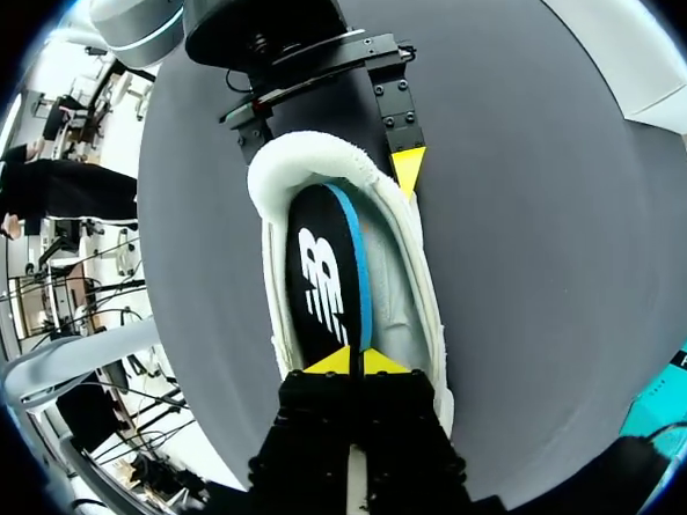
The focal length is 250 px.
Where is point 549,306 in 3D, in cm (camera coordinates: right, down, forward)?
(17.3, 4.1, 14.7)

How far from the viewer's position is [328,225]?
0.103 metres

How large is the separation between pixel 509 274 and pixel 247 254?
0.736 ft

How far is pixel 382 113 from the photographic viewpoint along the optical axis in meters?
0.119

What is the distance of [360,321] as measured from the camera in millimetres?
103

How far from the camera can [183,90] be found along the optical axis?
0.236 m

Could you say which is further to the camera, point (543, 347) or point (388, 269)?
point (543, 347)

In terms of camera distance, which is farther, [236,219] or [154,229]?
[154,229]

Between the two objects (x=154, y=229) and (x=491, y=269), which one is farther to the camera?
(x=154, y=229)

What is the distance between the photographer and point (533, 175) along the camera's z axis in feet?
0.472

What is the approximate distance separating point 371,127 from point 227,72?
0.695 ft

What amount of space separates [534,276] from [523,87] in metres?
0.174

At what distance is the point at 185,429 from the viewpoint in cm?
139.9

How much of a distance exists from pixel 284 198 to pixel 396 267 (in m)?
0.058

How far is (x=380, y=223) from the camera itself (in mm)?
105

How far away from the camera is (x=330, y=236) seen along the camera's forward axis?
0.104 meters

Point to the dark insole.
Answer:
[323,279]

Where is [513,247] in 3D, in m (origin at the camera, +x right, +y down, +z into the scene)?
(0.131, -0.008, 0.154)
